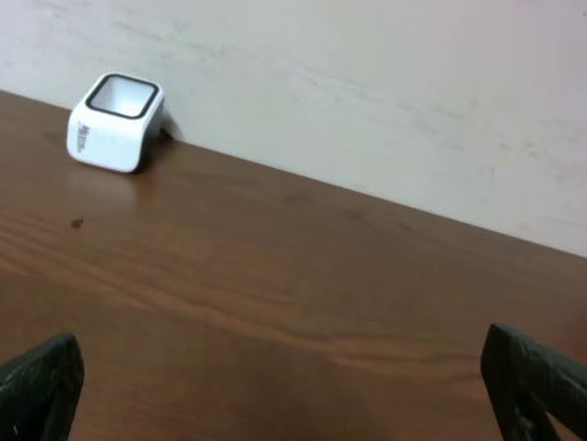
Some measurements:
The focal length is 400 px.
[INFO] measured depth of the point at <80, 190>: 16.7 inches
[INFO] the point at <264, 20> to the point at <235, 130> dist: 6.2 inches
[INFO] the point at <580, 22> → the point at <163, 281> length: 23.4 inches
[INFO] camera-to-point at <163, 281> distance: 13.5 inches
[INFO] the point at <235, 130> observed depth: 23.5 inches
[INFO] the point at <516, 309> observed depth: 18.5 inches
[INFO] the point at <491, 132> distance from viewpoint: 23.0 inches
